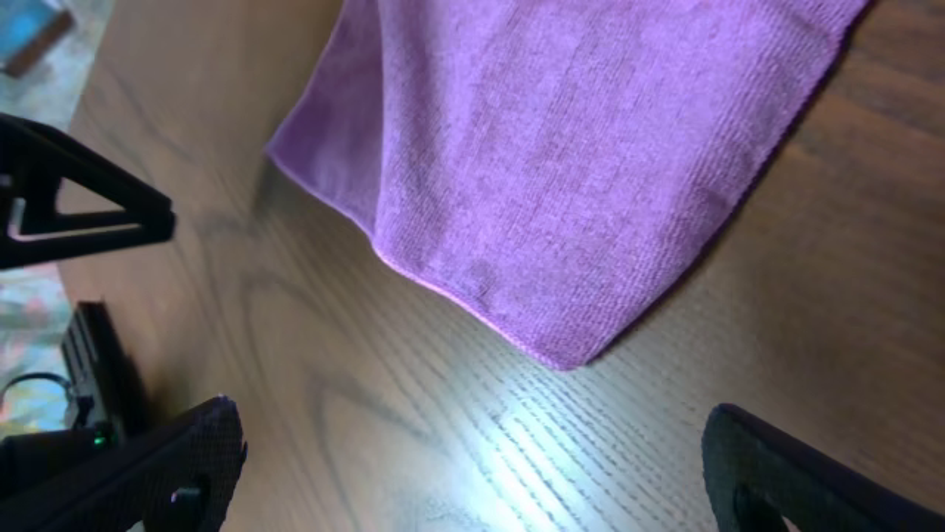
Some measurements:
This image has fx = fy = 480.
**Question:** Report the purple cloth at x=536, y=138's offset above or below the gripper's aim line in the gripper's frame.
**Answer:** 3.2 cm up.

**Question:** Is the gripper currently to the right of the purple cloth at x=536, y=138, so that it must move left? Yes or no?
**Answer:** No.

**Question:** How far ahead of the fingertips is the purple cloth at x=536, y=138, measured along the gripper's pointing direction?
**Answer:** 15.5 cm.

